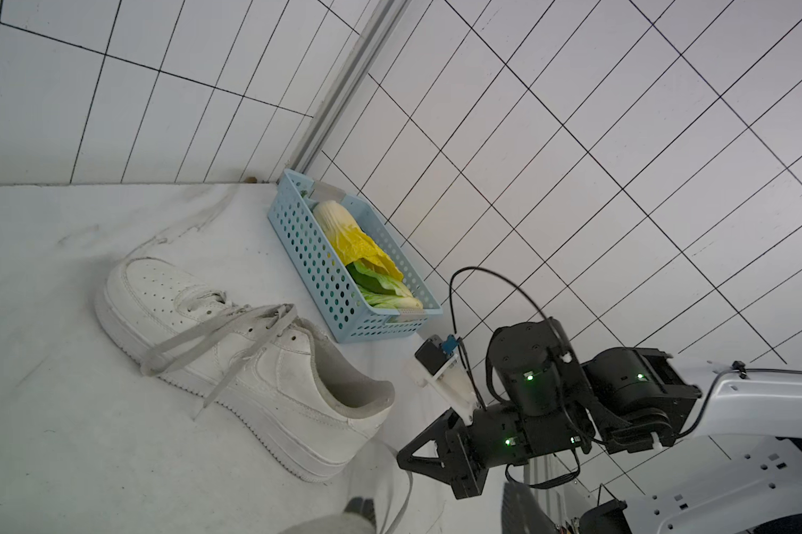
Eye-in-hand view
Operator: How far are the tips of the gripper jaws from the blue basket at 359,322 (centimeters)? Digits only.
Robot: 40.0
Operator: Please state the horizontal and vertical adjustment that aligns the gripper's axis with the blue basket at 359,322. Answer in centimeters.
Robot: 7.9 left and 15.1 down
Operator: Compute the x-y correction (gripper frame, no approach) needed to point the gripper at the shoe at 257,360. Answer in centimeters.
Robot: 13.8 left and 8.9 down
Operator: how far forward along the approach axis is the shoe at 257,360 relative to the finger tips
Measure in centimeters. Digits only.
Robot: 19.0
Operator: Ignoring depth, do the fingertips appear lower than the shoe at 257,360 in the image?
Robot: yes
